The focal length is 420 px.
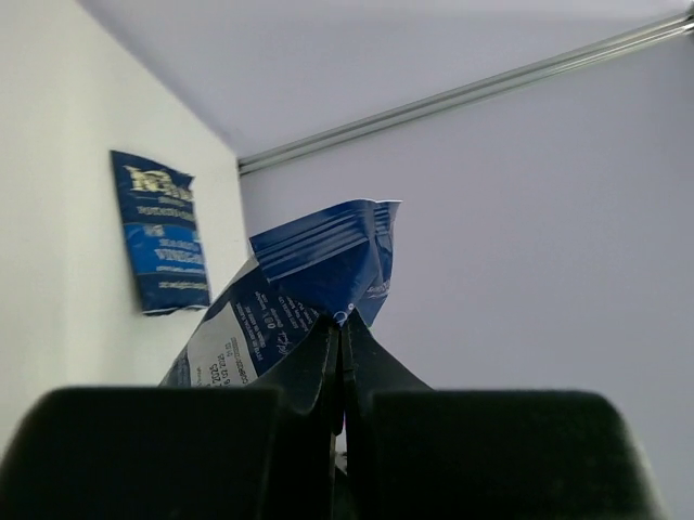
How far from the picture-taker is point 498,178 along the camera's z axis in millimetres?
831

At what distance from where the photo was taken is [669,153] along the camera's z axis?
762mm

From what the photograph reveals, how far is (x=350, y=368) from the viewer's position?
91 millimetres

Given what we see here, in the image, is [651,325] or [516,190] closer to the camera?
[651,325]

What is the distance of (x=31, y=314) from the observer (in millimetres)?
371

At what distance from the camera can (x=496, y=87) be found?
86.4 cm

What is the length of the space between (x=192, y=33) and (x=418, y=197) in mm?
491

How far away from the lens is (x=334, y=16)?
0.65 meters

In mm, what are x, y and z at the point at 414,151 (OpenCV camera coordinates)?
(139, -238, 891)

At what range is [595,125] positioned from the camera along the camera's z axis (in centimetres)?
80.8

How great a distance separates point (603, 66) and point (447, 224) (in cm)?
44.5

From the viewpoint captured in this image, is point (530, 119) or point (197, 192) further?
point (530, 119)

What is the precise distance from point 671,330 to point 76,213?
87.8 centimetres

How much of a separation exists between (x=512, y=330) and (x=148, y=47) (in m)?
0.76

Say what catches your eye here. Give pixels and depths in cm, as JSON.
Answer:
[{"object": "bag", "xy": [315, 271], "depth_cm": 13.5}]

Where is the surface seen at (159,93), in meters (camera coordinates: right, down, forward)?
(-0.305, -0.275, 0.677)

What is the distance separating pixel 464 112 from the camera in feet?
2.90
